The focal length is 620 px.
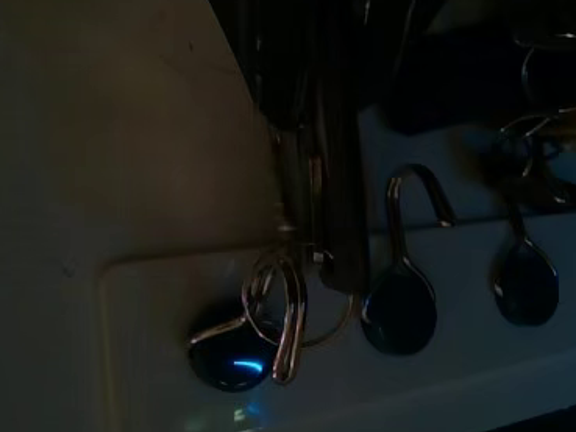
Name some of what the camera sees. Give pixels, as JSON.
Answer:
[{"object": "metal ring", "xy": [273, 311]}]

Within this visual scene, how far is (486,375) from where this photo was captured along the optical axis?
15.9 centimetres

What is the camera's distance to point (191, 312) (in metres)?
0.126

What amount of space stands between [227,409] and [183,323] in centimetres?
2.0

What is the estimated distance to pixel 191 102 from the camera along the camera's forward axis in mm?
129

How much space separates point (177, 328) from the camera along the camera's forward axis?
0.125 meters

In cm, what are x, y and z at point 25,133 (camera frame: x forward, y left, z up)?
(11.5, 5.0, 1.6)

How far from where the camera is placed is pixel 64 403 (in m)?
0.116

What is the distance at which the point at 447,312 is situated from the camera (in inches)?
6.11

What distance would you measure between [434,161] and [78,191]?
0.282 ft

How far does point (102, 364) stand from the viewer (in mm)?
119

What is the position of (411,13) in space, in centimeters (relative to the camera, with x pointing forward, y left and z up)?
(7.3, -1.5, 2.4)

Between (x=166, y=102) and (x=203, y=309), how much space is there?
0.143 feet

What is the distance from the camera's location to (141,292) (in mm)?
123

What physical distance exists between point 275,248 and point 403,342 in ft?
0.126
